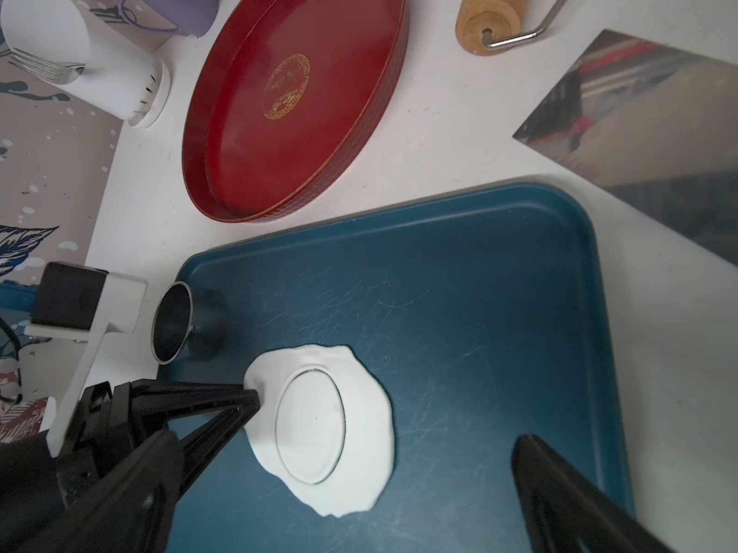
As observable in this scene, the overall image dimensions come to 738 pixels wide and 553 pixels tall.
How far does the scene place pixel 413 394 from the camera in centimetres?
18.9

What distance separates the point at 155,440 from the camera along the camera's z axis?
3.24 inches

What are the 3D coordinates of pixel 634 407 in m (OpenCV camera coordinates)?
(0.119, 0.055, 0.144)

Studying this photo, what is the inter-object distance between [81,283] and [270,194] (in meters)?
0.170

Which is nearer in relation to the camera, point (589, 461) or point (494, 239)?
point (589, 461)

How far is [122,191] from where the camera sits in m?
0.520

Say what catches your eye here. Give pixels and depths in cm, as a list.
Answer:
- wrapper (311,426): 21.7 cm

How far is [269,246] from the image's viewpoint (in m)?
0.283

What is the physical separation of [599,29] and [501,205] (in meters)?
0.111

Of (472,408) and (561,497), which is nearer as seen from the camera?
(561,497)

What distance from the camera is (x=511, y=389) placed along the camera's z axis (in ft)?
0.541

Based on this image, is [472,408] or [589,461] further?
[472,408]

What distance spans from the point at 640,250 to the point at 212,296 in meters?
0.316

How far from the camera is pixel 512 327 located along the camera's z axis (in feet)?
0.560

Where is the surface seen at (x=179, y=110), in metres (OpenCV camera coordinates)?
(-0.293, -0.239, 0.468)

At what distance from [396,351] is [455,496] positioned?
0.077 metres

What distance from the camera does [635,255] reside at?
15.5 centimetres

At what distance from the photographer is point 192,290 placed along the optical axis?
0.275 metres
